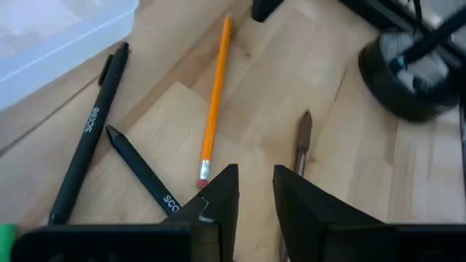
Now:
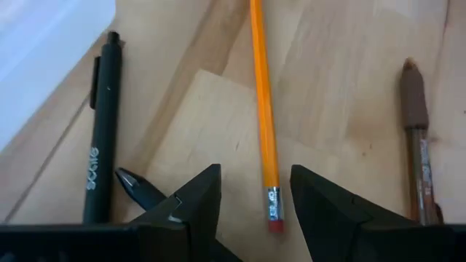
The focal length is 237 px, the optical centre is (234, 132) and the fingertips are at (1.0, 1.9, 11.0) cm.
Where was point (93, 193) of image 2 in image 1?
[88, 134]
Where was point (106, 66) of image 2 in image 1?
[116, 62]
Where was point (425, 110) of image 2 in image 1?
[309, 140]
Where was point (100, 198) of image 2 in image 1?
[92, 139]
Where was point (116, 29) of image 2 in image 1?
[128, 41]
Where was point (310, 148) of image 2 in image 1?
[236, 145]
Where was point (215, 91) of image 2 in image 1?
[184, 97]
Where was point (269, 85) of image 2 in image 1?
[218, 102]
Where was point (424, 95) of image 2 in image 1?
[311, 132]
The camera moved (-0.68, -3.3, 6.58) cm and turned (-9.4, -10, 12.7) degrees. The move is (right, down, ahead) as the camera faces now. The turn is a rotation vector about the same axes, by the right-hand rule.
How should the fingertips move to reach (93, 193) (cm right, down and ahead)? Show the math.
Same point in image 1: (88, 134)
Lens distortion: small
Without the rotation = (88, 134) rotated by (9.4, 10, -12.7) degrees = (139, 122)
Shift in y = 122 − 193 = -71 px
Pixels from centre = 122 − 132 = -10 px
Depth = (focal length × move down − pixels from centre × move ahead) / shift = (237 × (-3.3) − (-10) × 6.58) / (-71) = (-782.1 − (-65.8)) / (-71) = -716.3 / (-71) = 10.1 cm
Right of the camera = (x − centre x) × depth / focal length = (93 − 234) × 10.1 / 237 = -6.0 cm
Down from the camera = (y − centre y) × depth / focal length = (193 − 132) × 10.1 / 237 = 2.6 cm
From the fingertips = (right, down, depth) − fingertips = (-6.0, 2.6, 10.1) − (1.0, 1.9, 11.0) = (-7.0, 0.7, -0.9) cm
Would the fingertips close on that exact spot? no
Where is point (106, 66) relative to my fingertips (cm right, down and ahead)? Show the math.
Same point in image 1: (116, 62)
Lens distortion: small
Without the rotation = (116, 62) rotated by (9.4, 10, -12.7) degrees = (143, 48)
Shift in x = 143 − 106 = 37 px
Pixels from centre = 143 − 234 = -91 px
Depth = (focal length × move right − pixels from centre × move ahead) / shift = (237 × (-0.68) − (-91) × 6.58) / 37 = (-161.16 − (-598.78)) / 37 = 437.62 / 37 = 11.8 cm
Right of the camera = (x − centre x) × depth / focal length = (106 − 234) × 11.8 / 237 = -6.4 cm
Down from the camera = (y − centre y) × depth / focal length = (66 − 132) × 11.8 / 237 = -3.3 cm
From the fingertips = (right, down, depth) − fingertips = (-6.4, -3.3, 11.8) − (1.0, 1.9, 11.0) = (-7.4, -5.2, 0.8) cm
Would the fingertips close on that exact spot? no
